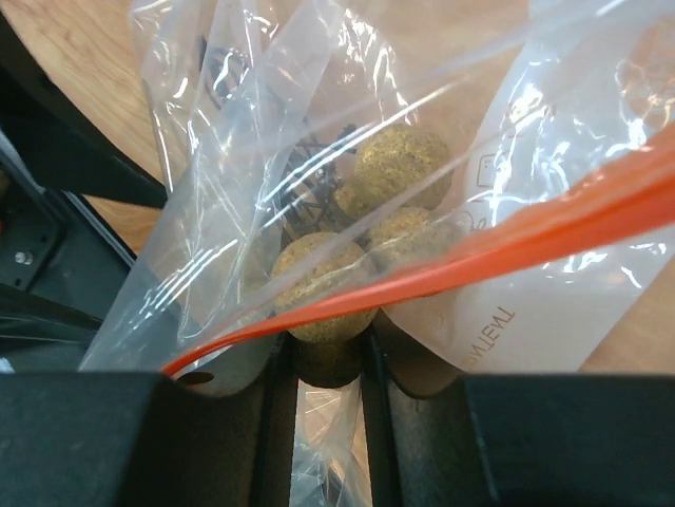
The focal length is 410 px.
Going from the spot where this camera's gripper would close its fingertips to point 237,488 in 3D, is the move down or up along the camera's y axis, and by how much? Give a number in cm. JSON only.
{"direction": "down", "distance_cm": 1.7}

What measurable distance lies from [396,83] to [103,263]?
0.229 metres

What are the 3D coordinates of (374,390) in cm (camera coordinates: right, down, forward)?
(1.0, 3.2, 9.4)

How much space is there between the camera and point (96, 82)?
1.053 feet

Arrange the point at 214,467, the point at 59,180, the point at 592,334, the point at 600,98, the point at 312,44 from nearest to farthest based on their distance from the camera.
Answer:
the point at 214,467
the point at 592,334
the point at 600,98
the point at 59,180
the point at 312,44

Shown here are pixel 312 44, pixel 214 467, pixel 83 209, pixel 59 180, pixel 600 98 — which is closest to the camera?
pixel 214 467

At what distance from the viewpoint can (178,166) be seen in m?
0.293

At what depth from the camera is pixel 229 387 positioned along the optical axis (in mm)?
70

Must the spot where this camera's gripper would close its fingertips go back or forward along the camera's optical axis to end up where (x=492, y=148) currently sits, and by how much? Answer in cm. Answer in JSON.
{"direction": "forward", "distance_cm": 4.9}

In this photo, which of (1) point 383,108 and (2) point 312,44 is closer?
(1) point 383,108

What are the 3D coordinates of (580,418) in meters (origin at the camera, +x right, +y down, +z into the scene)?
(0.020, 0.013, 0.032)

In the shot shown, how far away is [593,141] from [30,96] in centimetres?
24.9

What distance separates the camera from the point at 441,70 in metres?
0.221

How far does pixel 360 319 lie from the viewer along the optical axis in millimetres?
114

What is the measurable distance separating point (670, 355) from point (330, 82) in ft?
0.726

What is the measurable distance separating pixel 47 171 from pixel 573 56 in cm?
26.8

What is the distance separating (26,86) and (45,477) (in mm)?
201

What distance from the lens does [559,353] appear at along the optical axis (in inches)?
6.44

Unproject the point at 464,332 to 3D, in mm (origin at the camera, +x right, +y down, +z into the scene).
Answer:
(57, 35, 176)

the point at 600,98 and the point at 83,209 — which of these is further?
the point at 83,209

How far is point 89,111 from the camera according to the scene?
31.9cm

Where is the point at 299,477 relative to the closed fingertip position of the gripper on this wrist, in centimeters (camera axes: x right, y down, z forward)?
(-1.7, 10.1, 6.9)

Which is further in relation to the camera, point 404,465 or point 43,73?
point 43,73

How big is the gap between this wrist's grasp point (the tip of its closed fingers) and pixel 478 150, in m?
0.114

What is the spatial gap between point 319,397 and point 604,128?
186mm

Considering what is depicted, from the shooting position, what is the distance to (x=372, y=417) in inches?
3.95

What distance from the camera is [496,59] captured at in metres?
0.209
